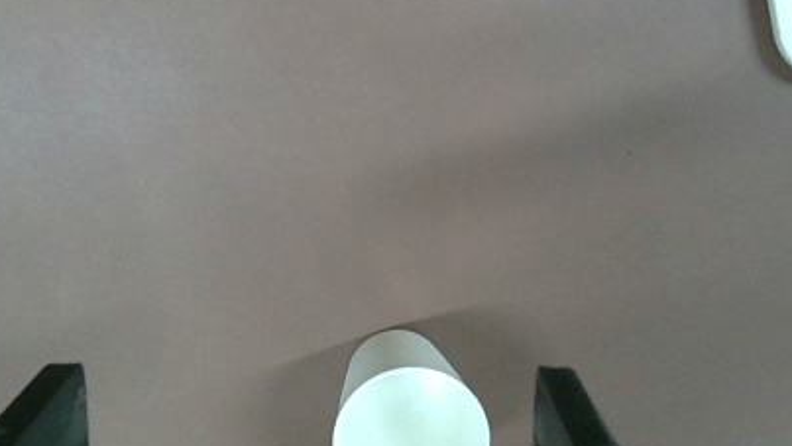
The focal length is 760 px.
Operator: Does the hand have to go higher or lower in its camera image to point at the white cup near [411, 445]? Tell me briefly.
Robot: Down from the camera's view.
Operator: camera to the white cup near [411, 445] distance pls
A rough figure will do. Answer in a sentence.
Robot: That's 37 centimetres.
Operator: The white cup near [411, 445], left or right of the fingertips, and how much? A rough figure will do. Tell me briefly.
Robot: Best guess: 4 centimetres to the right.
